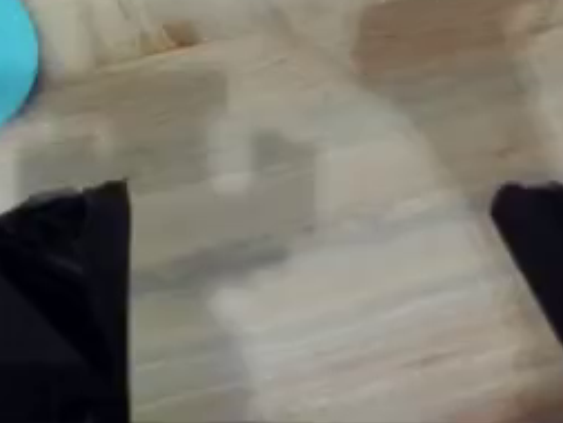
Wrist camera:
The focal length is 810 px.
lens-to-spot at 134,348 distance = 55.1 cm
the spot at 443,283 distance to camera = 60.3 cm
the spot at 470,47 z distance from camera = 59.4 cm
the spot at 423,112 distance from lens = 58.9 cm
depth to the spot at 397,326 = 59.7 cm
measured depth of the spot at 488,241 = 60.9 cm
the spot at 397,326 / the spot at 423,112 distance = 15.0 cm
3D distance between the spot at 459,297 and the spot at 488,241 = 4.4 cm
